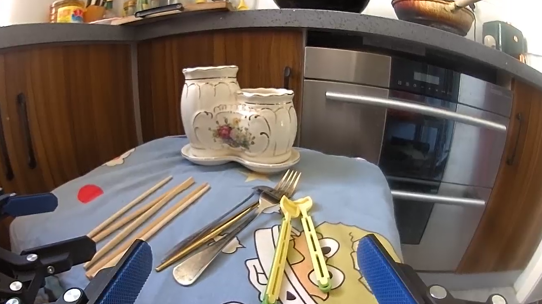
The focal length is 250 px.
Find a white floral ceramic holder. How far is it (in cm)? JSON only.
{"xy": [226, 119], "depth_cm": 34.3}
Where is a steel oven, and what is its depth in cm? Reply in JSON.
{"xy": [432, 126], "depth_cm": 49.6}
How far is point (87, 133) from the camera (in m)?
0.518
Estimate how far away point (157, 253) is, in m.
0.204
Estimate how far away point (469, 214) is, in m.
0.532
